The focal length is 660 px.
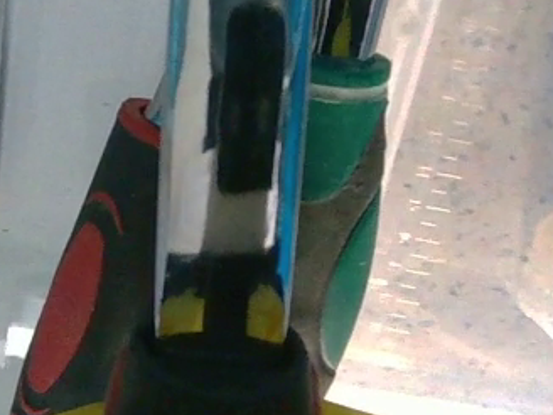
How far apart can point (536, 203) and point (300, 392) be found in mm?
151

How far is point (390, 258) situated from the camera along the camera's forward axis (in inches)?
7.77

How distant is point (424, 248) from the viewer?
197 mm

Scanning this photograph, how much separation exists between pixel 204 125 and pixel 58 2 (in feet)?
0.405

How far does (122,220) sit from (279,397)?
0.125 feet

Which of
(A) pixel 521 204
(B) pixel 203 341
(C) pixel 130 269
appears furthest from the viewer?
(A) pixel 521 204

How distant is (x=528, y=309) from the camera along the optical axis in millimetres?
206

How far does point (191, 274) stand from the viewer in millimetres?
61

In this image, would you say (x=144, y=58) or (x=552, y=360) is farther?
(x=552, y=360)

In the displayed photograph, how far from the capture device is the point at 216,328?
63 mm

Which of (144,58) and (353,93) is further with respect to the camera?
(144,58)

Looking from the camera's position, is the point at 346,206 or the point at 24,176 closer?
the point at 346,206

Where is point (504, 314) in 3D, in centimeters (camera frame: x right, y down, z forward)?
(6.7, 3.2, 20.6)

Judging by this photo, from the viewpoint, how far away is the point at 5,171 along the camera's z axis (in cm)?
17.7

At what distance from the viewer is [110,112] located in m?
0.174

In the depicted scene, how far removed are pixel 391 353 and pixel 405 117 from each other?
0.074 m

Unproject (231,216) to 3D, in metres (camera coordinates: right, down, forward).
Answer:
(-0.004, 0.001, 0.060)

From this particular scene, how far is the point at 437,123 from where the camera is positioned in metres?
0.184

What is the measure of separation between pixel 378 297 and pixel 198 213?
0.488ft

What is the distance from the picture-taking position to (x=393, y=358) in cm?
21.0

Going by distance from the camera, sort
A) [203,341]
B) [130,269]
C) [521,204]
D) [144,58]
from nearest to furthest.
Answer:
[203,341] → [130,269] → [144,58] → [521,204]

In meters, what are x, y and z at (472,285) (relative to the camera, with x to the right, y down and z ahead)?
(0.057, 0.023, 0.202)

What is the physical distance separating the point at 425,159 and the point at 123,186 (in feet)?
0.386
